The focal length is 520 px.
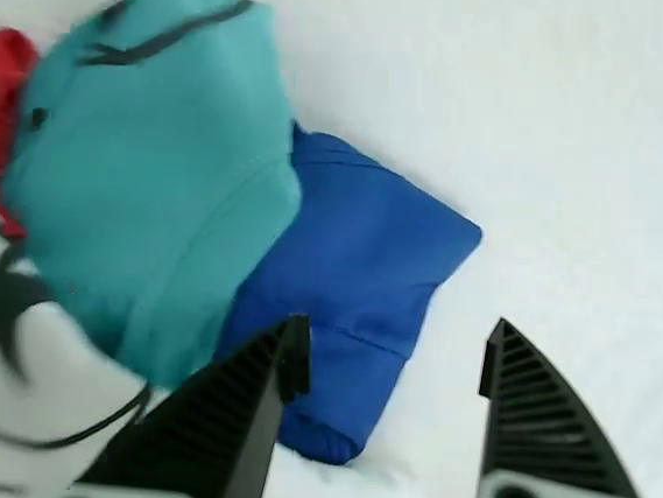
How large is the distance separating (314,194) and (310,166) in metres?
0.011

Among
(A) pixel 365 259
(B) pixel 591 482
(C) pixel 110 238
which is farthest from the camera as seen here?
(A) pixel 365 259

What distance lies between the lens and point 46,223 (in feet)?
0.509

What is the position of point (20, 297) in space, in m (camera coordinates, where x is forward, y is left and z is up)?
(0.133, 0.079, -0.012)

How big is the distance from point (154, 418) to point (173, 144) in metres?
0.086

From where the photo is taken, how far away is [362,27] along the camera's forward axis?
20.6 cm

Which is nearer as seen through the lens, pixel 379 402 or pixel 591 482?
pixel 591 482

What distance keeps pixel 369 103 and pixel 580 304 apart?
0.372ft

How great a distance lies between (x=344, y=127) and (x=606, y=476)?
158 mm

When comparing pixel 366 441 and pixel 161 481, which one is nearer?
pixel 161 481

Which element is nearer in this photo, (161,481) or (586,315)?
(161,481)

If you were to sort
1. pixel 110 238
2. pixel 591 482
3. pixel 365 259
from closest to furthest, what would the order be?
pixel 591 482
pixel 110 238
pixel 365 259

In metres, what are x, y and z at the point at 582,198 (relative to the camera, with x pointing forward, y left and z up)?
(0.201, -0.095, 0.019)

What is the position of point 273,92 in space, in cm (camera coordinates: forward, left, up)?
(16.7, 1.8, 4.9)

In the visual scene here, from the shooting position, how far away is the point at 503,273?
20.7 cm

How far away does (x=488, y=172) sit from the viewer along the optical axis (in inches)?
8.04

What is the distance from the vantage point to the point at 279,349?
115 millimetres

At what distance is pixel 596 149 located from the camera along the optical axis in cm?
19.8

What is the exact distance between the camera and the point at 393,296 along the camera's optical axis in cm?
19.6

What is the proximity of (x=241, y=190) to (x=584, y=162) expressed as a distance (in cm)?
13.0

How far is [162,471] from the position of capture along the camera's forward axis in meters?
0.084

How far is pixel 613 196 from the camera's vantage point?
7.84 inches

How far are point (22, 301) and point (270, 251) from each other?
0.232 ft
